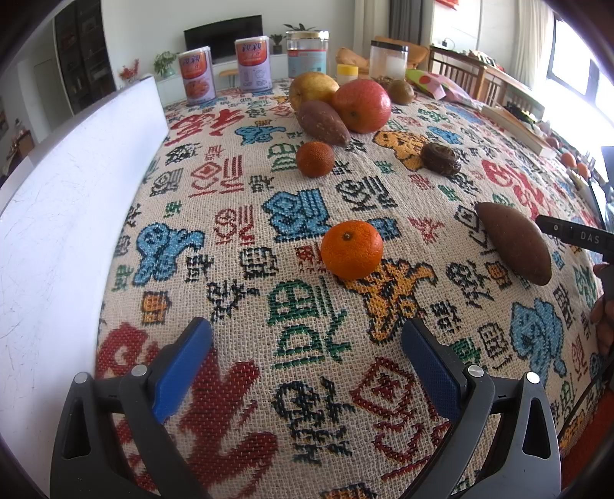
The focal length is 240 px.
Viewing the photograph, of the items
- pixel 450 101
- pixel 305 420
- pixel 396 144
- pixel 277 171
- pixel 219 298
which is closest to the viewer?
pixel 305 420

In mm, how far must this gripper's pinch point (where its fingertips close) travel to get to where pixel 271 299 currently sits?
21

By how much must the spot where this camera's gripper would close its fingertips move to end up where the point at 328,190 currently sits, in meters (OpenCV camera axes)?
(0.019, -0.084, 0.048)

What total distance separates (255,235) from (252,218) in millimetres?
16

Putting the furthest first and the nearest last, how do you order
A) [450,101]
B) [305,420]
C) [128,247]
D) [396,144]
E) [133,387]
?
[450,101] → [396,144] → [128,247] → [305,420] → [133,387]

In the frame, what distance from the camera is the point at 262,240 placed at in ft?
0.489

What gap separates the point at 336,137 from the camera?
0.668 ft

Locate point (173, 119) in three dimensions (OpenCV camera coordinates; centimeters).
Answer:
(-22.8, -23.6, 32.1)

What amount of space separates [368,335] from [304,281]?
0.150 feet

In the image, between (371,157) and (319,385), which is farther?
(371,157)

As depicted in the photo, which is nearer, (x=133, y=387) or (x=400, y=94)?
(x=133, y=387)

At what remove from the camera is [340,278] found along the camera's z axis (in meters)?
0.131

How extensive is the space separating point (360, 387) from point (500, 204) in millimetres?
168

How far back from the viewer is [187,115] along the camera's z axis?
0.324m

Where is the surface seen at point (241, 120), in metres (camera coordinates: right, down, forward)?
(-0.086, -0.185, 0.282)

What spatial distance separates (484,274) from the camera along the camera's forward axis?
127mm

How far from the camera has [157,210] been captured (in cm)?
17.2

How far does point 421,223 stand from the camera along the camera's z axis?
155mm

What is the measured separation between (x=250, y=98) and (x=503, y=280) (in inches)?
17.26

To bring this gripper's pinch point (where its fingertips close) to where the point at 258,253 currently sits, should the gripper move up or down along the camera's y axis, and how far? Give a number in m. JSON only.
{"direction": "up", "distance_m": 0.035}

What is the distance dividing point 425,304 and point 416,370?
0.141 feet

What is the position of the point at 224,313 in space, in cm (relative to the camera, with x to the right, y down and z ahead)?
(-4.2, 3.2, 11.9)

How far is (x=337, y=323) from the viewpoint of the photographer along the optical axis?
0.379ft

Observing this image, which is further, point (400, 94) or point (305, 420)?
point (400, 94)

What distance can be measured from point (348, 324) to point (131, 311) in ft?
0.427

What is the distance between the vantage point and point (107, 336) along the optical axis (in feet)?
0.344

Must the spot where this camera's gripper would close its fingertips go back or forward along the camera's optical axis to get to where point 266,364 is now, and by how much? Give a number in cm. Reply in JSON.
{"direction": "back", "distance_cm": 2.7}
